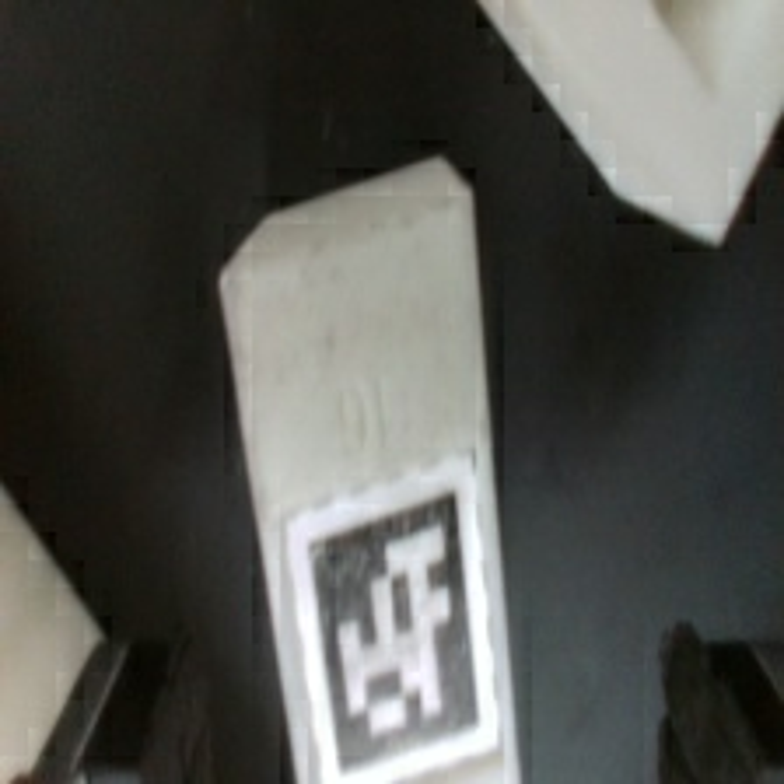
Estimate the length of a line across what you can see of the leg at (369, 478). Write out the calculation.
Real size ≈ 3.0 cm
Opposite edges: (254, 488), (491, 469)
Apparent size = √((491 − 254)² + (488 − 469)²) = 238 px
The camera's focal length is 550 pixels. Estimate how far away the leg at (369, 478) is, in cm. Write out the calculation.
Depth = focal length × real size / apparent size = 550 × 3.0 / 238 = 6.9 cm
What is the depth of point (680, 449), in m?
0.101
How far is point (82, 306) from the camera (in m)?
0.092
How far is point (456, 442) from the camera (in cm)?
6.8
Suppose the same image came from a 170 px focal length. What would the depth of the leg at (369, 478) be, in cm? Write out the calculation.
Depth = focal length × real size / apparent size = 170 × 3.0 / 238 = 2.1 cm
